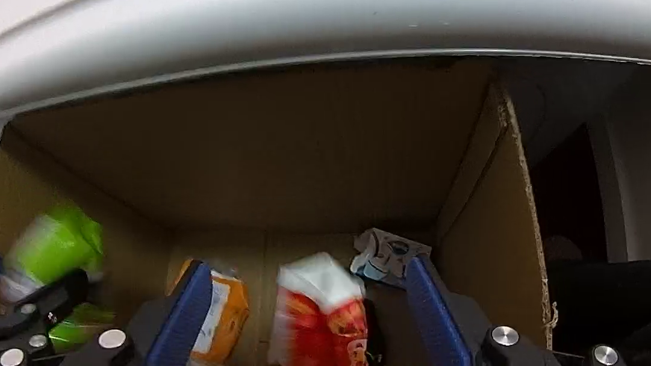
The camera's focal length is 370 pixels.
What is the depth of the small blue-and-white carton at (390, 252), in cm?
38.5
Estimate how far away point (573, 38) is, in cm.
11.8
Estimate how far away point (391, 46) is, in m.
0.14
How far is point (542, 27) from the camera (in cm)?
11.9
